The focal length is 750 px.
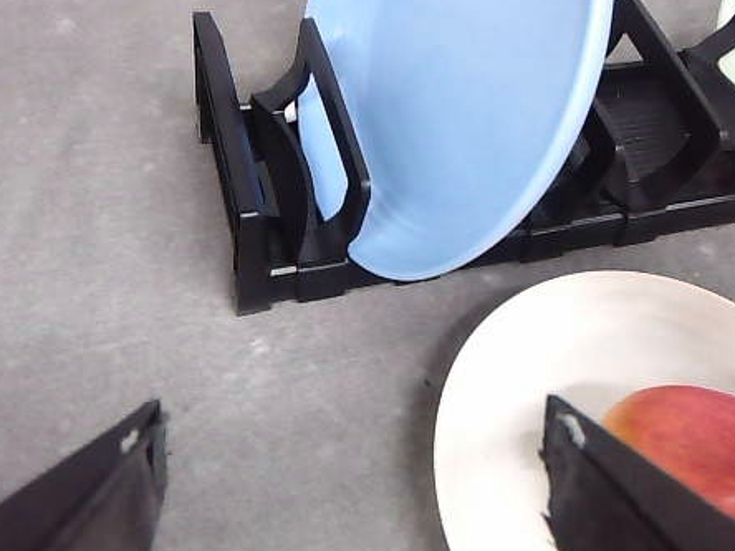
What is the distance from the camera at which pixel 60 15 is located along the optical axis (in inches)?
17.43

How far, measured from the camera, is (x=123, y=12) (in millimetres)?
451

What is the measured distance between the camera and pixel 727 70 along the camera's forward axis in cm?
45.8

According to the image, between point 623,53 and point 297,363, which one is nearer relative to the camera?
point 297,363

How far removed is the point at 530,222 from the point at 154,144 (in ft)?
0.668

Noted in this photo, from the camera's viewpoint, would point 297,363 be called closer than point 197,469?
No

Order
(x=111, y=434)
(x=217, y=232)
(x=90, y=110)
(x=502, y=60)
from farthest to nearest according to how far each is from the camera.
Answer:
(x=90, y=110) > (x=217, y=232) > (x=502, y=60) > (x=111, y=434)

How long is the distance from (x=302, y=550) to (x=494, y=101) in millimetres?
199

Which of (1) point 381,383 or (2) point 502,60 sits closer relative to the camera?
(2) point 502,60

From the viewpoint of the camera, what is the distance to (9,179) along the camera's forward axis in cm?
37.8

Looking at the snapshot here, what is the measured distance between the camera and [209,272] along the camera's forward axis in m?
0.368

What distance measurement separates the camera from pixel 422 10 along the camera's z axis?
0.354m

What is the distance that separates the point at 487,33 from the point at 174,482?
9.01 inches

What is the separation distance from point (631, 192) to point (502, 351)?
117 millimetres

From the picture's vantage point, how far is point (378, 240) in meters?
0.351

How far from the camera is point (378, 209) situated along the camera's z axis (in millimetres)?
362

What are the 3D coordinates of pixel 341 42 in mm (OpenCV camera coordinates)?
(-14, -123, 392)

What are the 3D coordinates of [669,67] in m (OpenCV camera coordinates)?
(0.154, -0.106, 0.383)

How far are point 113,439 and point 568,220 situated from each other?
12.21 inches

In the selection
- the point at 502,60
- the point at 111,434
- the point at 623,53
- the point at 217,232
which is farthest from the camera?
the point at 623,53

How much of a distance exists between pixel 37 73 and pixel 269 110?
5.57 inches

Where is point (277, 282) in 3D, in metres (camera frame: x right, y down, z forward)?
(-0.042, 0.003, 0.352)

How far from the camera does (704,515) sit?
92 mm
